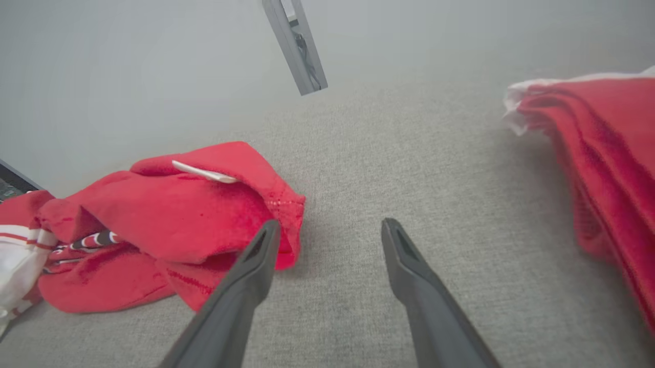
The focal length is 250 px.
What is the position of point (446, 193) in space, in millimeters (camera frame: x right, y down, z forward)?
(74, -6, 153)

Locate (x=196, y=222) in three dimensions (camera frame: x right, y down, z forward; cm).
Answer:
(-7.3, 1.0, 14.4)

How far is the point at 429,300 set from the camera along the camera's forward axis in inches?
2.64

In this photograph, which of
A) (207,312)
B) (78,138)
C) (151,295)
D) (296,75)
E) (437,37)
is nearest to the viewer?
(207,312)

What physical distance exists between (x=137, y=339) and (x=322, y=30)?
0.598m

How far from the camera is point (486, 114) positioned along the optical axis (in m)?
0.195

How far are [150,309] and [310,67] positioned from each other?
0.581m

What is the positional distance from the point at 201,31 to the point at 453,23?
20.70 inches

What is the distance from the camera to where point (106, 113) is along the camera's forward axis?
65.8 cm

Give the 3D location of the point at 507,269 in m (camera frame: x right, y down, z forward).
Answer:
(0.084, 0.030, 0.114)

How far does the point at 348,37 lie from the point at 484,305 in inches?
23.06

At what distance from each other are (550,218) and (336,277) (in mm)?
113

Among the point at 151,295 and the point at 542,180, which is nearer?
the point at 542,180

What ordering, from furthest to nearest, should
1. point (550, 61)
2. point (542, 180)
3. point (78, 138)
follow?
1. point (78, 138)
2. point (550, 61)
3. point (542, 180)

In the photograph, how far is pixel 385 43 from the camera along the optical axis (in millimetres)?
538

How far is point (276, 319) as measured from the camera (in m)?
0.136

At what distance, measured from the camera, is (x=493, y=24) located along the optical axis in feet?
1.624

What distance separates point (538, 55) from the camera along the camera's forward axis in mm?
243

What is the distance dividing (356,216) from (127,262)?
165mm

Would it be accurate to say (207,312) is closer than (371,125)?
Yes

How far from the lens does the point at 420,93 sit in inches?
10.07

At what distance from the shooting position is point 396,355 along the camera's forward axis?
0.108 m

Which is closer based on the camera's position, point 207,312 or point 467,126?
point 207,312
